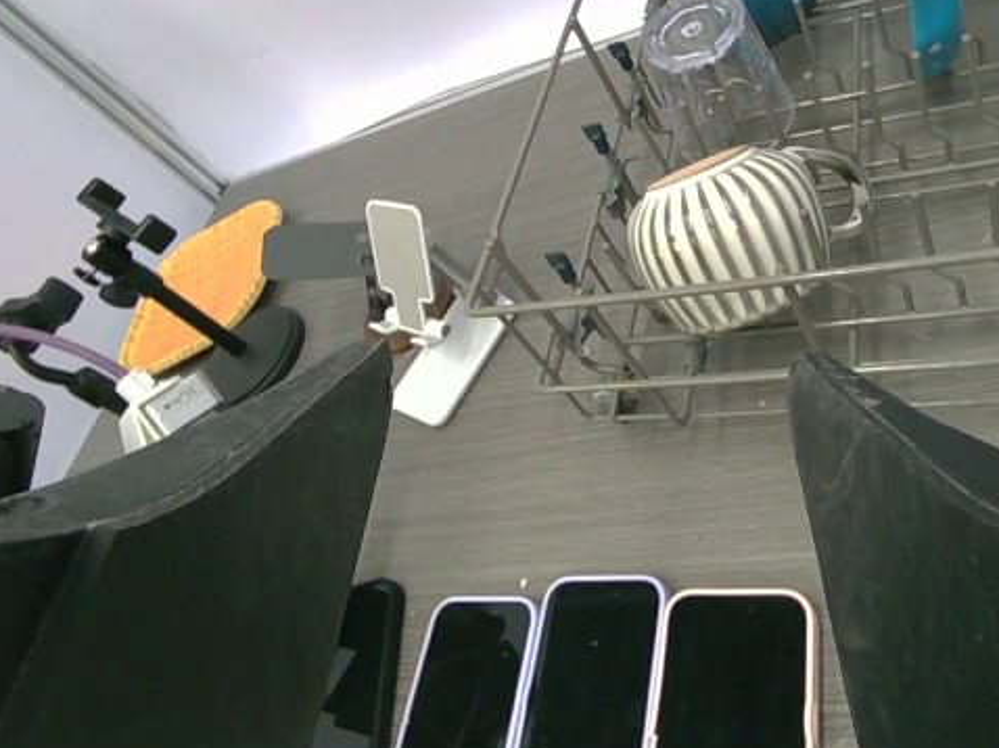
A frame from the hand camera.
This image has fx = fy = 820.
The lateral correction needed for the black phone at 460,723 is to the left.
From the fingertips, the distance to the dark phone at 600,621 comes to 0.317 m.
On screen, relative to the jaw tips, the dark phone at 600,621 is lower.
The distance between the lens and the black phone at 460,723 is 0.426 m.
